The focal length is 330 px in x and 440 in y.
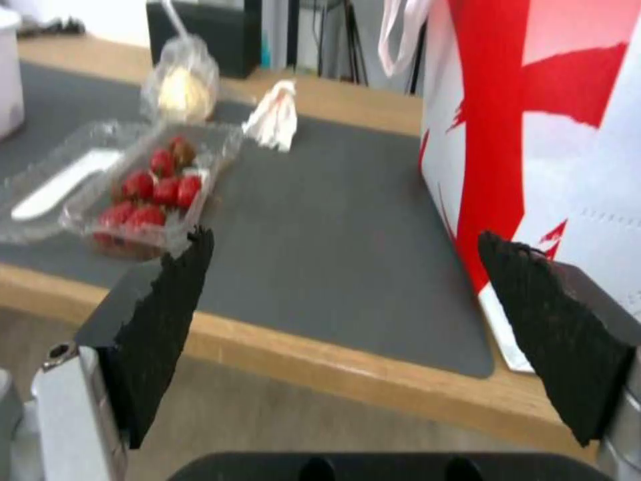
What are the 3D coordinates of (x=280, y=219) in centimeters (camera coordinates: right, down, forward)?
(-4.3, -1.7, 34.2)

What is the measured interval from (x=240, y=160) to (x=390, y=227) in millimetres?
203

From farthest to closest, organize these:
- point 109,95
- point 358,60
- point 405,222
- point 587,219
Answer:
1. point 358,60
2. point 109,95
3. point 405,222
4. point 587,219

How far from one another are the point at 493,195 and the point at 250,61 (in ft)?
2.13

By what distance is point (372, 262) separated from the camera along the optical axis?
31.2 centimetres

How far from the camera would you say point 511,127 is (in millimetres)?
210

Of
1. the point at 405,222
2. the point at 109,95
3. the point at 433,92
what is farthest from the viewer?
the point at 109,95

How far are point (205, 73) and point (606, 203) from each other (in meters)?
0.47

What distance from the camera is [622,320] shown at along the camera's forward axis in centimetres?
7.7

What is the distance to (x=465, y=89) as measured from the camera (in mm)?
246

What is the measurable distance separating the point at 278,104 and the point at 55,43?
607 mm

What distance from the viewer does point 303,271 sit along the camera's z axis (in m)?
0.29

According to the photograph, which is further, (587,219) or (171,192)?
(171,192)

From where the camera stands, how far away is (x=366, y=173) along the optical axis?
44.6 centimetres

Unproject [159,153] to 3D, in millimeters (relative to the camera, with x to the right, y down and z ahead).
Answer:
(-173, -70, 346)

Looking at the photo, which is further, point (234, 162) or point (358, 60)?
point (358, 60)

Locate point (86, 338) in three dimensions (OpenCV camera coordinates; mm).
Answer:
(-51, 16, 70)

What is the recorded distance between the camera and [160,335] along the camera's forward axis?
0.09 m

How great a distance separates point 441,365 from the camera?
23.9 cm

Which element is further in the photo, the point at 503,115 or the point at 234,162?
the point at 234,162

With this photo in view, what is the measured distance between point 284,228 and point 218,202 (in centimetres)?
7.8

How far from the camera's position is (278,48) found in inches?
58.12

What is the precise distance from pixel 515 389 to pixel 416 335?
0.07 m
